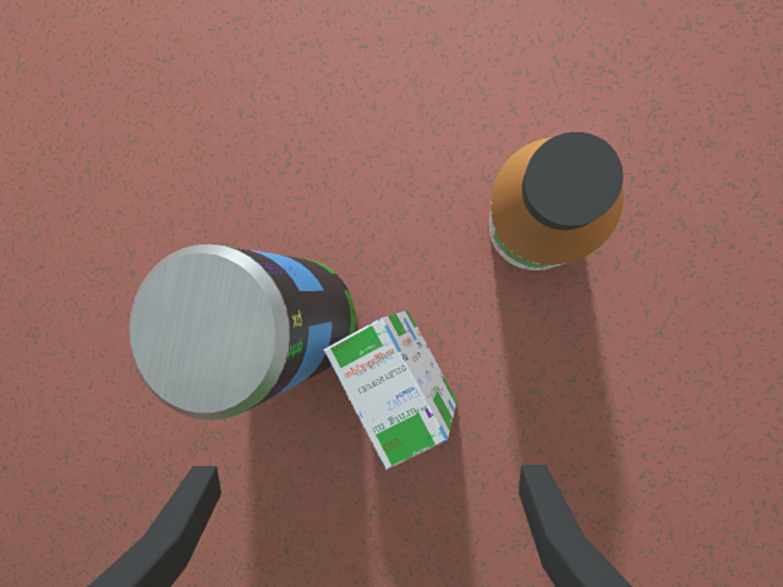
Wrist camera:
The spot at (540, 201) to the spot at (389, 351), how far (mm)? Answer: Around 95 millimeters.
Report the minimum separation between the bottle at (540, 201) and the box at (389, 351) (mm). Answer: Around 63 millimeters.
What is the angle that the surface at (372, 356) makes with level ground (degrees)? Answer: Around 0°.
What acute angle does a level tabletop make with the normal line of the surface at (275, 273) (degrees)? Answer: Around 0°.
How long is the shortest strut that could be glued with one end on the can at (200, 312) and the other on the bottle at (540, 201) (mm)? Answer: Around 90 millimeters.
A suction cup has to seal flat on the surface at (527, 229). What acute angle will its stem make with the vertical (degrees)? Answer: Around 64°.
